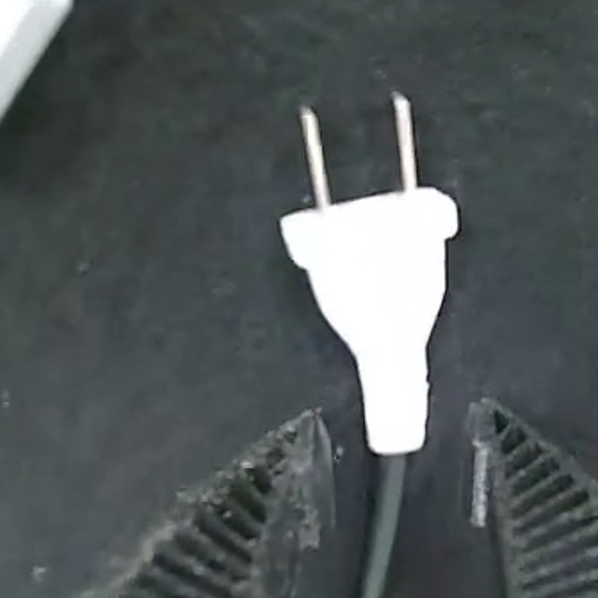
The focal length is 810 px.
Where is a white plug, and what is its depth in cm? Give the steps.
Location: (369, 251)
Edges: (315, 298), (443, 245)
Apparent size = sqrt((443 - 315)^2 + (298 - 245)^2) = 139 px
Real size: about 2.1 cm
Depth = focal length * real size / apparent size = 810 * 2.1 / 139 = 12.2 cm
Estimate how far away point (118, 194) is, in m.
0.113
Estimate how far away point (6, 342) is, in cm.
11.6
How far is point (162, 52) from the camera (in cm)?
10.9
